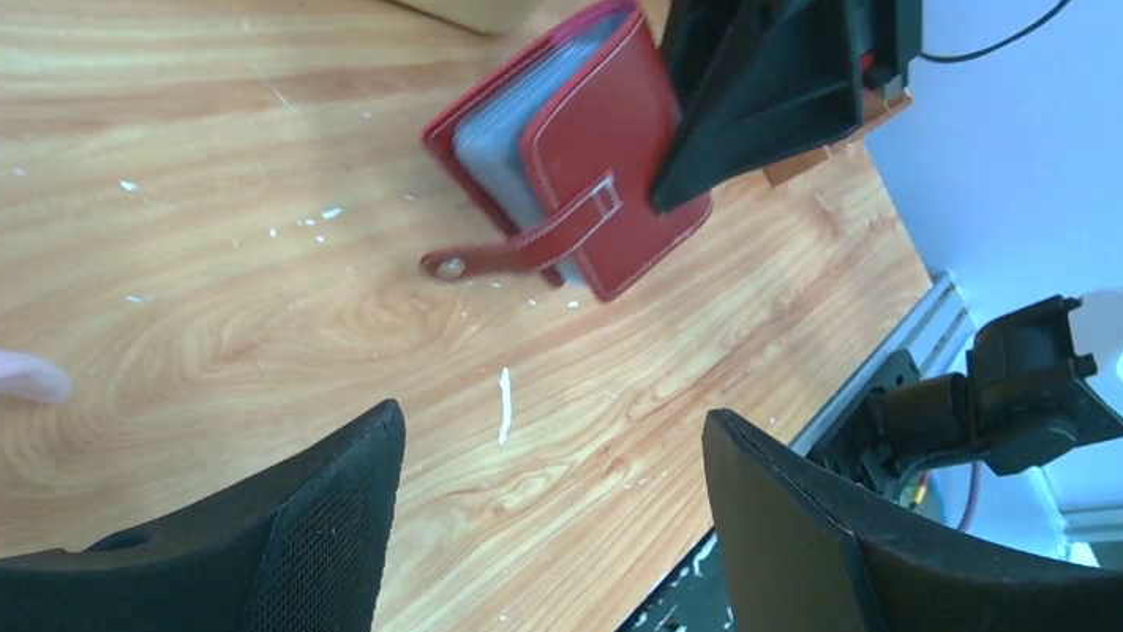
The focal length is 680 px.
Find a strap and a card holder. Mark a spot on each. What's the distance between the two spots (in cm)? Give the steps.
Strap: pixel (531, 252), depth: about 23.8 cm
Card holder: pixel (550, 141), depth: about 22.2 cm
Difference in the image plane: about 3.5 cm
Depth difference = 23.8 - 22.2 = 1.6 cm
Straight-line distance = sqrt(difference in the image plane^2 + depth difference^2) = sqrt(3.5^2 + 1.6^2) = 3.8 cm
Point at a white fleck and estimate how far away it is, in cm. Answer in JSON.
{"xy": [504, 381], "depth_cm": 30.1}
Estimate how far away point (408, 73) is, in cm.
32.0
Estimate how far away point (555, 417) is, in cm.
31.4
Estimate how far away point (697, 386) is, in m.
0.387
